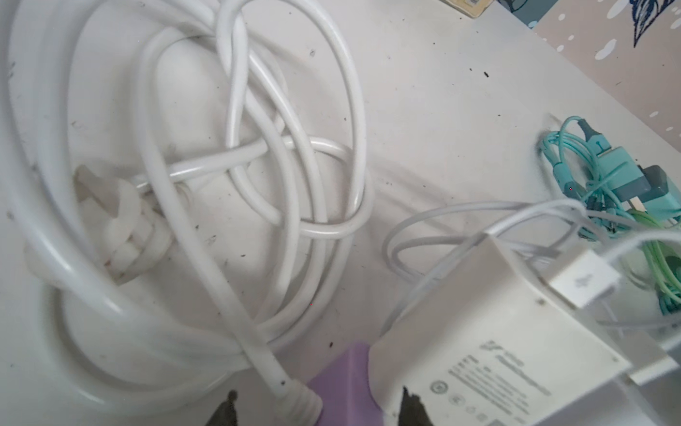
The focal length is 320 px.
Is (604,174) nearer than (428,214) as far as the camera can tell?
No

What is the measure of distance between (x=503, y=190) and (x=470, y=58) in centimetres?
13.9

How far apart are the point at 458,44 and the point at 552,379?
0.311 meters

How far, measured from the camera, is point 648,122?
1.967 ft

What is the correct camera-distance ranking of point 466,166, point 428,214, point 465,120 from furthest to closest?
point 465,120 → point 466,166 → point 428,214

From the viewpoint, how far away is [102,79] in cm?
13.8

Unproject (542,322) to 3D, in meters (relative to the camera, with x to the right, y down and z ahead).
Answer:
(0.051, 0.026, 0.087)

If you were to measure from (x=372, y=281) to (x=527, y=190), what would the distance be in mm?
189

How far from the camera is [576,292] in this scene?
0.088m

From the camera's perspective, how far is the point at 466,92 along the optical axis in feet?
0.989

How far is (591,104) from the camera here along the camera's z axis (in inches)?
18.05

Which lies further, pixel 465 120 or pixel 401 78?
pixel 465 120

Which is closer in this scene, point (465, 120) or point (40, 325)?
point (40, 325)

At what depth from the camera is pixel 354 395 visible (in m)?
0.099

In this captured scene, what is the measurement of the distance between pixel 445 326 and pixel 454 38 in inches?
12.40

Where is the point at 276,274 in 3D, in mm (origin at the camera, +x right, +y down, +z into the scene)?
(-29, 26, 142)

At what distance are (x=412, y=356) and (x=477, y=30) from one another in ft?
1.211

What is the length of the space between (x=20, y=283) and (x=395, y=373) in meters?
0.124

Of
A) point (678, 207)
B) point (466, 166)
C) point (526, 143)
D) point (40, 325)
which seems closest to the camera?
point (40, 325)

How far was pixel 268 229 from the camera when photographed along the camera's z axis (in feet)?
0.498

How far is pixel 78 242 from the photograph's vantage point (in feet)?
0.250

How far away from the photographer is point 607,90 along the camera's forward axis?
0.560m

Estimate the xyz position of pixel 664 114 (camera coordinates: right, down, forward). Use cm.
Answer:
(52.7, -14.9, 58.5)
